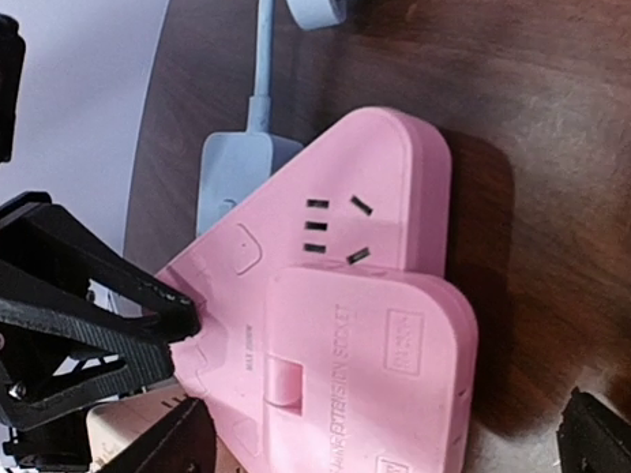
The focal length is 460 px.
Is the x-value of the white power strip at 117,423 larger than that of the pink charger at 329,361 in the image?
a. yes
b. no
b
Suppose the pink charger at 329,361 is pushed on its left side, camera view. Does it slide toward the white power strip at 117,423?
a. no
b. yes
a
